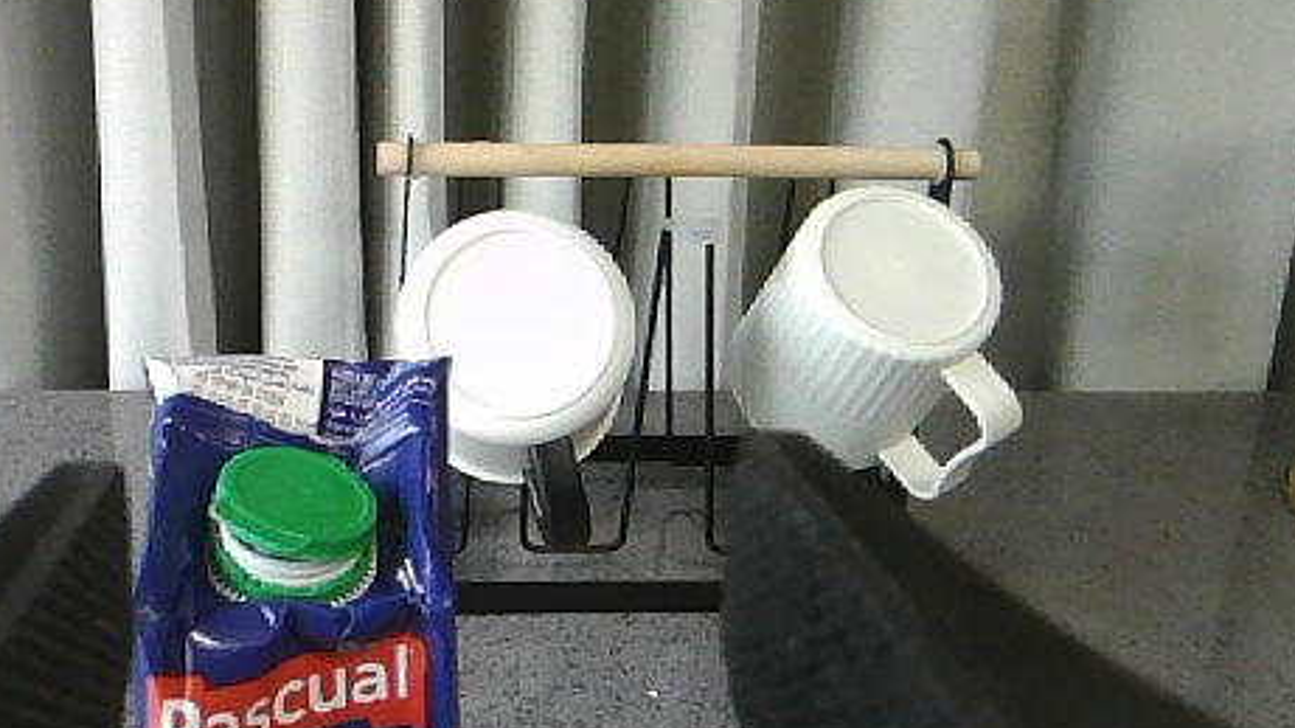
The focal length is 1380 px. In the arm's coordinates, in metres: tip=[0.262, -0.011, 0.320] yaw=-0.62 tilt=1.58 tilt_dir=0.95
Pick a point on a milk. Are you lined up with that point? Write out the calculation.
Milk: pixel (299, 698)
Going straight down, the gripper lands: below the picture
Error right in the picture ≈ -0.022 m
Error up in the picture ≈ 0.101 m
Picture right, in the arm's axes = (cos(yaw), sin(yaw)) = (cos(-0.62), sin(-0.62)) = (0.814, -0.581)
Picture up, in the arm's axes = (-sin(yaw), cos(yaw)) = (0.581, 0.814)
Move = error right × picture right + error up × picture up = -0.022 × (0.814, -0.581) + 0.101 × (0.581, 0.814) = (0.041, 0.095) m
Goal = tip + move = (0.262, -0.011) + (0.041, 0.095) = (0.303, 0.084) m
Distance to move = √(0.041² + 0.095²) = 0.103 m
Lined up (within 0.02 m)? 0.103 ≥ 0.02, so no
